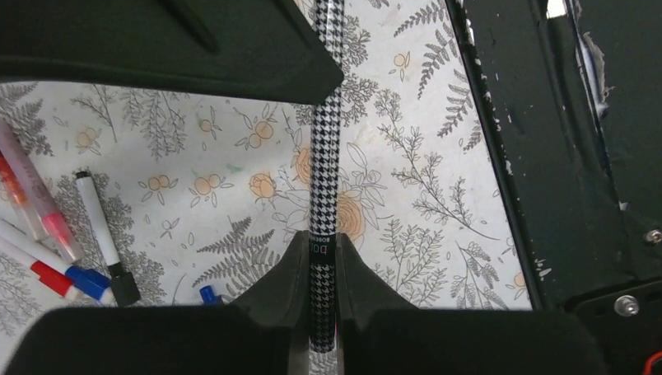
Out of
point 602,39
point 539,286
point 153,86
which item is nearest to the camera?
point 153,86

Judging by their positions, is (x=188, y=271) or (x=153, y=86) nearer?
(x=153, y=86)

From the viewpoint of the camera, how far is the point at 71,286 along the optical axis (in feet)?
0.856

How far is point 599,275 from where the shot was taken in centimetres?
24.3

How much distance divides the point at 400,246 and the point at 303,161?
0.091 meters

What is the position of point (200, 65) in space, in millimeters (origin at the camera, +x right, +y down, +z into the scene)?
(-31, -29, 84)

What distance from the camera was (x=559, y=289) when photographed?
24.6 centimetres

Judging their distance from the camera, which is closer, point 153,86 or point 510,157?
point 153,86

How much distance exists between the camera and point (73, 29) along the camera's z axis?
0.070 metres

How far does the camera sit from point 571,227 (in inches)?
9.43

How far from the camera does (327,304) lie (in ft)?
0.409

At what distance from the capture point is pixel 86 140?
0.256 metres

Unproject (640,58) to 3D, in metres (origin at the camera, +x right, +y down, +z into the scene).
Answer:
(0.192, -0.080, 0.220)

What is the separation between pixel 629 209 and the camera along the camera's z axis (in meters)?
0.233

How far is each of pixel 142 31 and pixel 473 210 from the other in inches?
8.79

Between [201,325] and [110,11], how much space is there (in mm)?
72

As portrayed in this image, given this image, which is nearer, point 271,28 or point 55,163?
point 271,28

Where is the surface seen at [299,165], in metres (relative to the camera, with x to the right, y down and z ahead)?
(-0.022, -0.015, 0.248)

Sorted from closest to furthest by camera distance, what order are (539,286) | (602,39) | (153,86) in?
1. (153,86)
2. (602,39)
3. (539,286)

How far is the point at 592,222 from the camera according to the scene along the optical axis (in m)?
0.238

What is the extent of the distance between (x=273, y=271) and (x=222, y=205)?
0.169 metres

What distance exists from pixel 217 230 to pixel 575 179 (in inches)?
9.85
